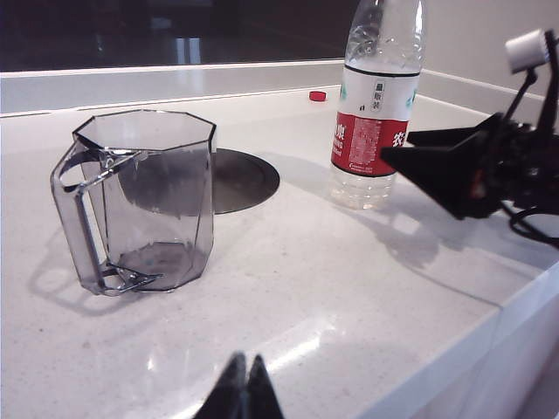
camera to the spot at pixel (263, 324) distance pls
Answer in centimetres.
24.8
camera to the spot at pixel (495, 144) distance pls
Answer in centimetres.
28.6
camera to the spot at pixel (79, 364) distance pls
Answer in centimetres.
21.3
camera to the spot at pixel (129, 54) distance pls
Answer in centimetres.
64.2
